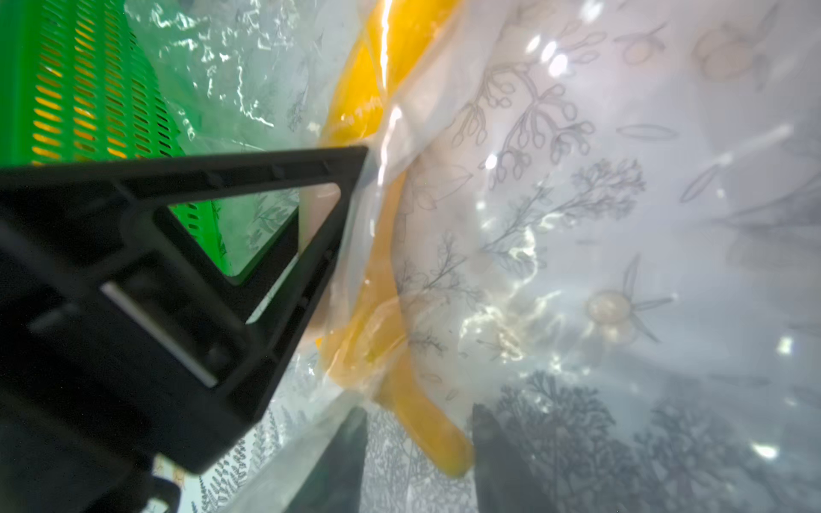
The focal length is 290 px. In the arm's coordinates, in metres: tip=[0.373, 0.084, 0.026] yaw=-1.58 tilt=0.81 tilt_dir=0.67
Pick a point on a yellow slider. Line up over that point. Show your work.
Yellow slider: pixel (363, 351)
Going straight down, the gripper lands at: (434, 411)
Gap right in the image ≈ -0.031 m
Gap up in the image ≈ 0.018 m
Image right, in the arm's axes = (cos(yaw), sin(yaw)) = (cos(-1.58), sin(-1.58)) = (-0.009, -1.000)
Image up, in the arm's axes = (-sin(yaw), cos(yaw)) = (1.000, -0.009)
Move = gap right × image right + gap up × image up = -0.031 × (-0.009, -1.000) + 0.018 × (1.000, -0.009) = (0.018, 0.031) m
Target = tip + move = (0.373, 0.084) + (0.018, 0.031) = (0.391, 0.115) m
Distance to move = √(0.018² + 0.031²) = 0.036 m
Already lined up (within 0.02 m)? 0.036 ≥ 0.02, so no
